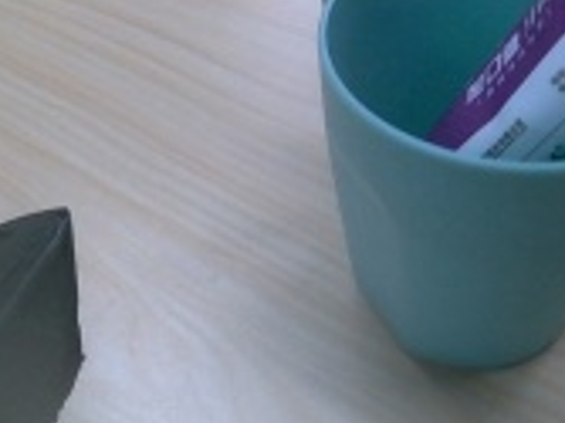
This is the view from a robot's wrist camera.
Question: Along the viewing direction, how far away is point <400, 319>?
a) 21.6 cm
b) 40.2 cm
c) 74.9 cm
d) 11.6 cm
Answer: a)

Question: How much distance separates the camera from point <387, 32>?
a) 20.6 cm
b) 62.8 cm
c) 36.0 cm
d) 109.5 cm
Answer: a)

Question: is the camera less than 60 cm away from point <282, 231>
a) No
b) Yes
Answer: b)

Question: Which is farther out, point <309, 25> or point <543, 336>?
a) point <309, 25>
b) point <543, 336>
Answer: a)

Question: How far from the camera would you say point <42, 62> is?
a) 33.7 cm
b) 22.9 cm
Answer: a)

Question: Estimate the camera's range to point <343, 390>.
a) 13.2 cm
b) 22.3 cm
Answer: b)

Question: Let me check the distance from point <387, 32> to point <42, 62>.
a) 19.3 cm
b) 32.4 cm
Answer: a)

